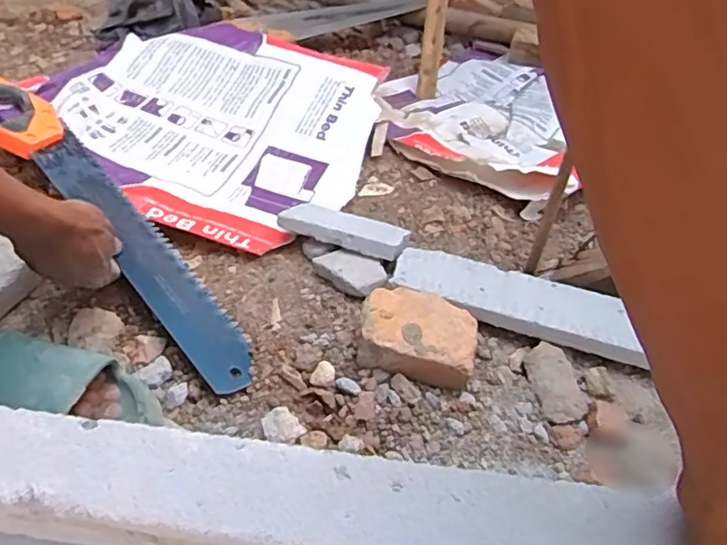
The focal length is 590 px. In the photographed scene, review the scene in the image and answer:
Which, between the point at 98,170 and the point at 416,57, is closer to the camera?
the point at 98,170

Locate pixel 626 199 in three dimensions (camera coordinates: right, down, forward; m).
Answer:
(0.089, -0.025, 0.199)

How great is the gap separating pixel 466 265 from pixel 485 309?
0.217 feet

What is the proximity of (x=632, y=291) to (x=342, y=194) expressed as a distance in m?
0.572

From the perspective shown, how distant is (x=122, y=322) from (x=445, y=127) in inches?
21.49

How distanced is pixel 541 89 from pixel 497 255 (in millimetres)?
431

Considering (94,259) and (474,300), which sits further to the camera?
(474,300)

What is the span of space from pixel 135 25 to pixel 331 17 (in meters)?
0.360

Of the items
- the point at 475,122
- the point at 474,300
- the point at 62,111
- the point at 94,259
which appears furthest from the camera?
the point at 475,122

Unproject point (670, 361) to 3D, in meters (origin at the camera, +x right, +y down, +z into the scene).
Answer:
(0.120, 0.035, 0.231)

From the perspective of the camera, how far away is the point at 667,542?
29.7 cm

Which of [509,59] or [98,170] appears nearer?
[98,170]

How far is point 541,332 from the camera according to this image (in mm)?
579

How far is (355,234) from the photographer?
0.654 meters

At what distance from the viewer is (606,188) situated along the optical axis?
0.206 meters

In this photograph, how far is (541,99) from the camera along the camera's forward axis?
3.271 ft

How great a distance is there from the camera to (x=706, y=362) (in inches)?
8.37

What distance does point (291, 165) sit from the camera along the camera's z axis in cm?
80.0

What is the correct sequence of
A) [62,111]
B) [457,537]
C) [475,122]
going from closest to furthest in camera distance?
[457,537] → [62,111] → [475,122]

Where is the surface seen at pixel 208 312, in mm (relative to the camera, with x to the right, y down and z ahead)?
(-157, 41, 609)

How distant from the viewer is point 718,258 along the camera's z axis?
0.187 m

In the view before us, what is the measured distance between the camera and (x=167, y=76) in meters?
0.899

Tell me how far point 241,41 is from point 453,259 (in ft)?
1.721
